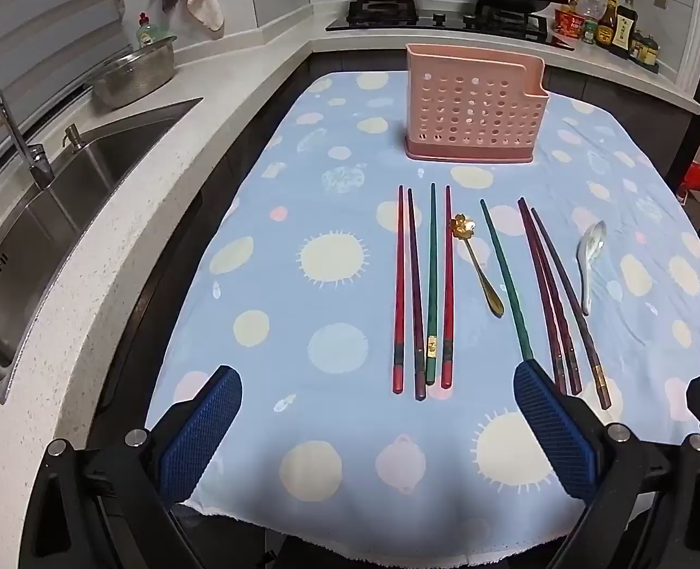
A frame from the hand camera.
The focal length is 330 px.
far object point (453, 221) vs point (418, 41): point (418, 41)
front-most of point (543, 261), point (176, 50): point (543, 261)
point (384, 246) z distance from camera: 12.9 in
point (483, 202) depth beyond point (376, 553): 7.0 in
